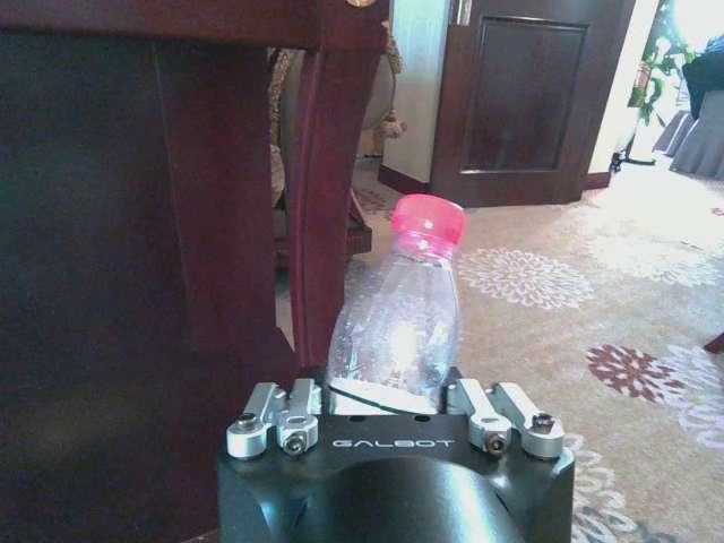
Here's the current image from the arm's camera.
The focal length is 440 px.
[request] What is the true 3D distance from pixel <588, 307> to pixel <207, 372>? [millimeters]
[reply] 1019
[request] How far is pixel <671, 52> away from pixel <447, 112>? [millimeters]
[reply] 1841
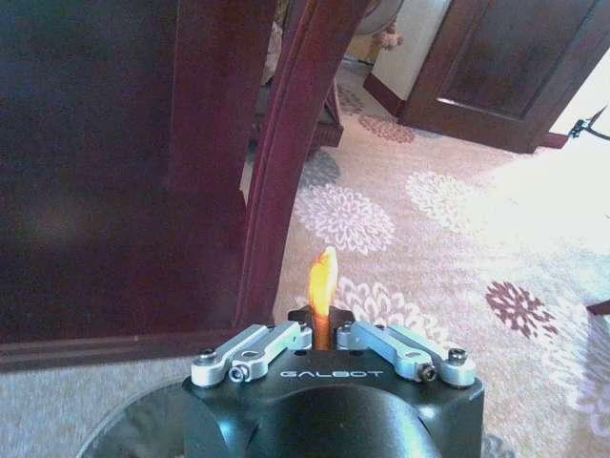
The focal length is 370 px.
[request] What is the true 3D distance from the table leg seen at <286, 154> to pixel <516, 324>? [millimeters]
[reply] 818
[request] How far is pixel <450, 93> away from pixel <64, 116>? [millimeters]
[reply] 1664
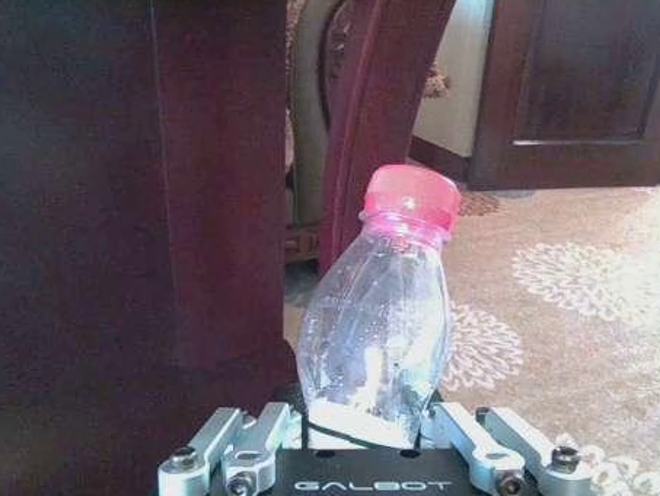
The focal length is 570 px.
[request] What is the true 3D distance from pixel <619, 97> to the dark table leg seen at <376, 75>? [millimeters]
[reply] 1784
[request] How far is pixel <5, 75> away from pixel <242, 120>? [millimeters]
[reply] 295
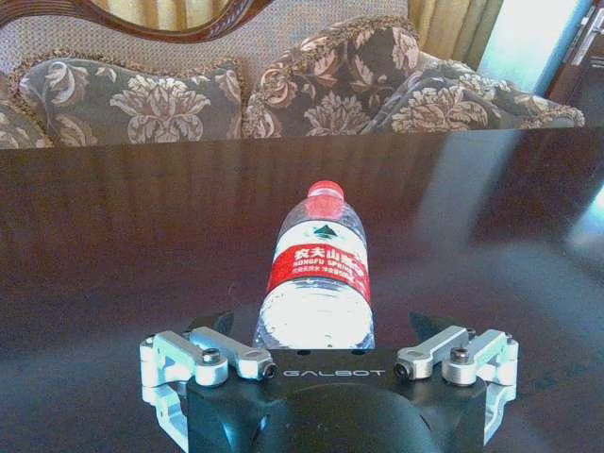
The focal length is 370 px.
[request] What is the true 3D distance from the table seen at <114, 236> to the bottle seen at <319, 274>? [millimeters]
[reply] 183
[request] How far is pixel <122, 275> away from pixel <167, 180>? [millimeters]
[reply] 129
